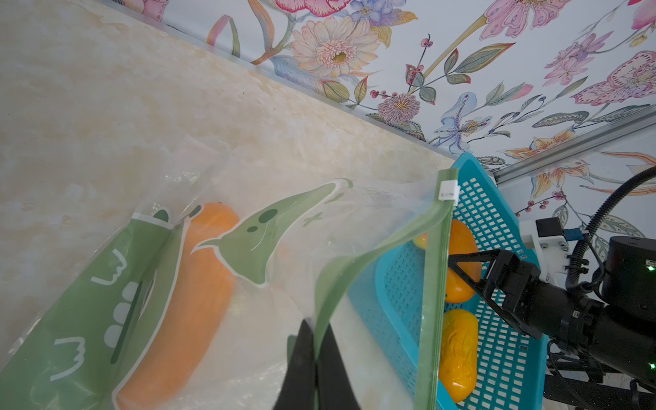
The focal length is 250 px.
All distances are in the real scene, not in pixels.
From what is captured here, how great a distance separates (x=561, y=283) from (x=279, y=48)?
49.3 centimetres

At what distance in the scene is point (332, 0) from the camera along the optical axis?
12.72 inches

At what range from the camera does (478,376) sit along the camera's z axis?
36.9 cm

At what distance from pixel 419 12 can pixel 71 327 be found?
502 millimetres

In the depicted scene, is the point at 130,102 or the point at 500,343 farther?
the point at 500,343

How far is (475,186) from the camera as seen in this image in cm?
46.1

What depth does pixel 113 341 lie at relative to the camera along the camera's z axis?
0.20m

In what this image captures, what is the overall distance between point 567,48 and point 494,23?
15.3 centimetres

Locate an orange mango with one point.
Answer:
(193,291)

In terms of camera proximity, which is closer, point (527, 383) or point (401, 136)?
point (527, 383)

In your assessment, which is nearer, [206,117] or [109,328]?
[109,328]

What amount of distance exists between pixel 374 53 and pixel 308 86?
0.13m

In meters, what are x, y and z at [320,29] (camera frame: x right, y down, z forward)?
(-0.012, -0.246, 0.356)

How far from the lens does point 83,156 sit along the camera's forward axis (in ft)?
0.74

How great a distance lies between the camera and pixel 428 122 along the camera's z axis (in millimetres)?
563

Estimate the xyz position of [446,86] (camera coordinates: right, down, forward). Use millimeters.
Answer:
(223, -212, 471)

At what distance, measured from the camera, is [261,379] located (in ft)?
0.83

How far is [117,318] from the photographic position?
0.20 meters

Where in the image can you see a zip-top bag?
(348, 269)
